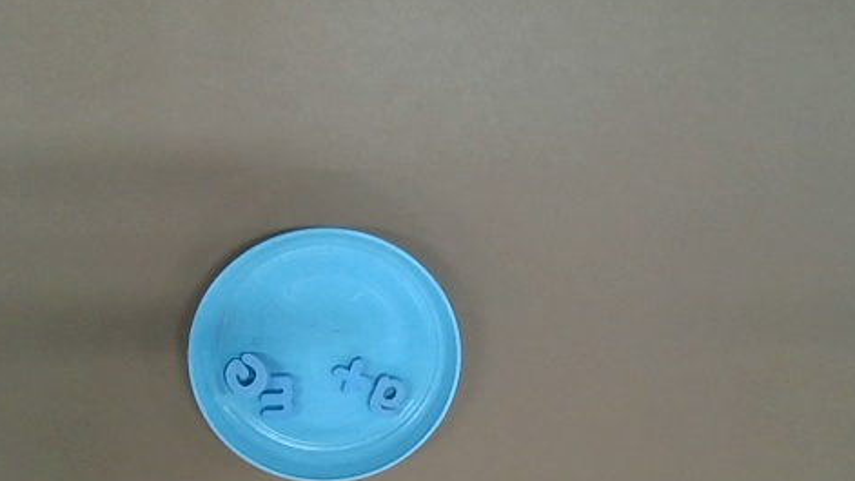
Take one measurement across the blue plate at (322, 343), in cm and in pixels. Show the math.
Actual size ≈ 19.5 cm
Opposite edges: (189, 355), (460, 355)
Size in pixels = 460 − 189 = 271 px
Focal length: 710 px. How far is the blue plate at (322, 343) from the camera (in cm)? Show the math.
Distance from the camera = focal length × actual size / size in pixels = 710 × 19.5 / 271 = 51.1 cm
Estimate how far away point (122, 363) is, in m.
0.52
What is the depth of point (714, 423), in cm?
58.9
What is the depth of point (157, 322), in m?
0.51
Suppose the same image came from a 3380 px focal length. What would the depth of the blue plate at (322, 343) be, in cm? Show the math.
Distance from the camera = focal length × actual size / size in pixels = 3380 × 19.5 / 271 = 243.2 cm
